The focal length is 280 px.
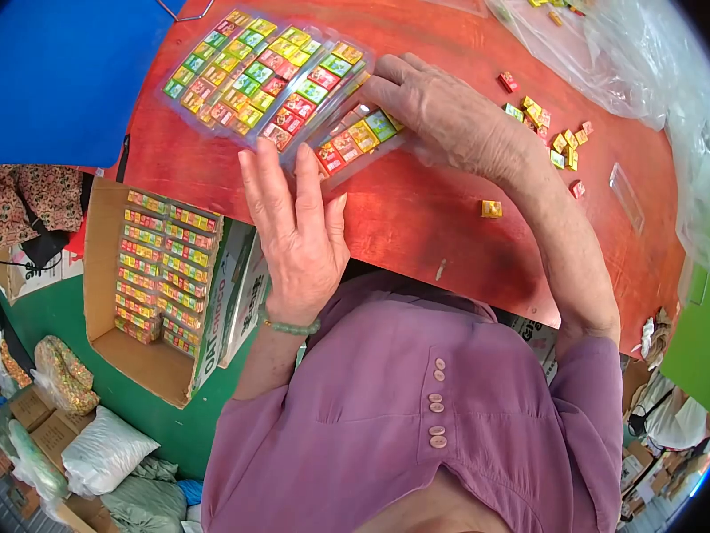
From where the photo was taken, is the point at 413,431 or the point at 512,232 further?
the point at 512,232

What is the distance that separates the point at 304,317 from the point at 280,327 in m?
0.026

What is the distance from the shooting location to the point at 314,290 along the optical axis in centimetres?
24.2

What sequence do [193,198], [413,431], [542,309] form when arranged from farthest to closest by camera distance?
1. [542,309]
2. [193,198]
3. [413,431]

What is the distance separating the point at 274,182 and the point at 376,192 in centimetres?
11.1

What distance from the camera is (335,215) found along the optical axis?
0.771ft

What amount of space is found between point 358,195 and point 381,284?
0.582ft

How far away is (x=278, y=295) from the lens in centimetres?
25.8

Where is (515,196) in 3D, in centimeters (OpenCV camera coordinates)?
(11.8, -5.0, 17.1)

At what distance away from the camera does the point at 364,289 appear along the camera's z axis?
0.411 metres

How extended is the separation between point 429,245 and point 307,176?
146mm

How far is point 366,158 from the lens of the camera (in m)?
0.219

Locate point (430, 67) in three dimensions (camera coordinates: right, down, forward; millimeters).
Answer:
(62, -157, 171)

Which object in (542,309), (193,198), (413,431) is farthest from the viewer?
(542,309)

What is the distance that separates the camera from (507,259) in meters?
0.283

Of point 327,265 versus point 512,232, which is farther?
point 512,232

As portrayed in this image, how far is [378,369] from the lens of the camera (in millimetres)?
244

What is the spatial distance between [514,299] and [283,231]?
27.5cm

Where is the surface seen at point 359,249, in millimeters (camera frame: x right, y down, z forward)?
(4, -17, 273)

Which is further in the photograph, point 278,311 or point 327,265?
point 278,311

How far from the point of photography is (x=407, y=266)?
0.280 metres

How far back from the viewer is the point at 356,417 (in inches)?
8.10

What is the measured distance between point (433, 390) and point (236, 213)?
0.264 meters
